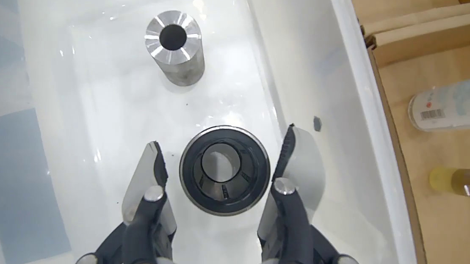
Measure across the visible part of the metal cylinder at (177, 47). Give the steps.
Actual span ≈ 3.5 cm
Endpoints: (148, 51), (202, 45)
Apparent span = √((202 - 148)² + (51 - 45)²) = 54 px
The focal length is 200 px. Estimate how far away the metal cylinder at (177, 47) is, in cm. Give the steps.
Distance from the camera = focal length × actual span / apparent span = 200 × 3.5 / 54 = 13.0 cm
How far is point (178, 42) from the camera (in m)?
0.134
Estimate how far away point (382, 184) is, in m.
0.094
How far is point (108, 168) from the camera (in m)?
0.178
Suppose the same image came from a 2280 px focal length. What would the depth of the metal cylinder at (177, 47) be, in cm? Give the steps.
Distance from the camera = focal length × actual span / apparent span = 2280 × 3.5 / 54 = 147.8 cm
